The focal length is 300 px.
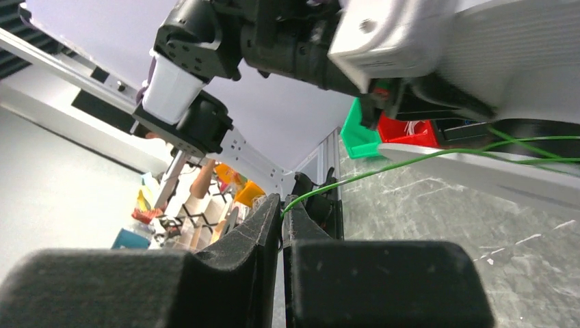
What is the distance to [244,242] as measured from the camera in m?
0.085

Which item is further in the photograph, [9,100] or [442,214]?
[9,100]

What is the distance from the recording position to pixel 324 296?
0.030 meters

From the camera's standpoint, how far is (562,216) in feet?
1.067

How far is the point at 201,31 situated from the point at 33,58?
845mm

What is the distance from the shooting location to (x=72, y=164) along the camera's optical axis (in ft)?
10.048

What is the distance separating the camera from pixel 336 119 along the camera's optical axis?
0.886 m

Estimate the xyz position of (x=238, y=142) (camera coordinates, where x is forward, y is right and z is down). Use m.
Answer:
(0.535, -0.103, -0.036)

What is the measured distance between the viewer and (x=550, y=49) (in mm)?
132

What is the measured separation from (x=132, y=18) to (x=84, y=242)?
265.6 centimetres

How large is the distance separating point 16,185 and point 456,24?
3650 millimetres

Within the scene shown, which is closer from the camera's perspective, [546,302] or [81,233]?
[546,302]

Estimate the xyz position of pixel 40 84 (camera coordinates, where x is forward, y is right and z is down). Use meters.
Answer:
(3.093, -2.691, -0.825)

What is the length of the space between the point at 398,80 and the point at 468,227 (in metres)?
0.328

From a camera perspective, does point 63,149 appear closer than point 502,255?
No

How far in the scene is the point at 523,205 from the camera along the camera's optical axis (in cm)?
36.4

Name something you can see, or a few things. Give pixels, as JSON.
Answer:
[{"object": "cable", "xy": [384, 169]}]

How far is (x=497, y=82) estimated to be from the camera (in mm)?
174
